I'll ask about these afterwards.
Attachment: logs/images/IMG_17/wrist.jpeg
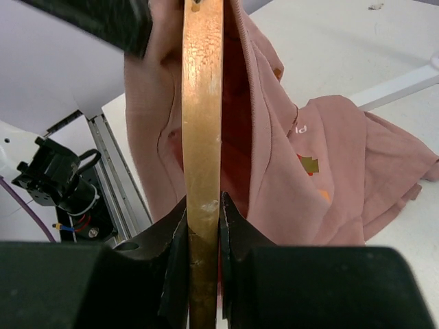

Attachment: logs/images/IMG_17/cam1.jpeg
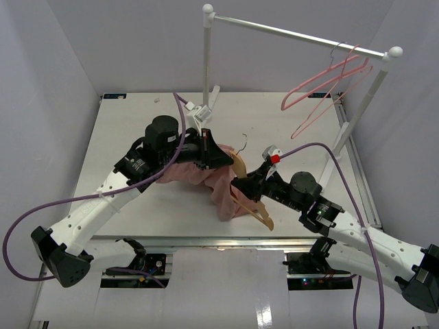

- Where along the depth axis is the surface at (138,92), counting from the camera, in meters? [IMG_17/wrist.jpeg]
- 0.137 m.
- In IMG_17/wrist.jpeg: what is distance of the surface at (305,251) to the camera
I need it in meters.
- That's 0.034 m.
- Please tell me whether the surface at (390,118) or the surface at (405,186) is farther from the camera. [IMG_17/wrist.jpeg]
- The more distant is the surface at (390,118).
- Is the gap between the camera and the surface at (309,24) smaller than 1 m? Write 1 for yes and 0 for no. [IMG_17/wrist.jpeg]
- 1
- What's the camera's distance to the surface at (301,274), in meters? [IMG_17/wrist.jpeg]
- Close to 0.032 m.
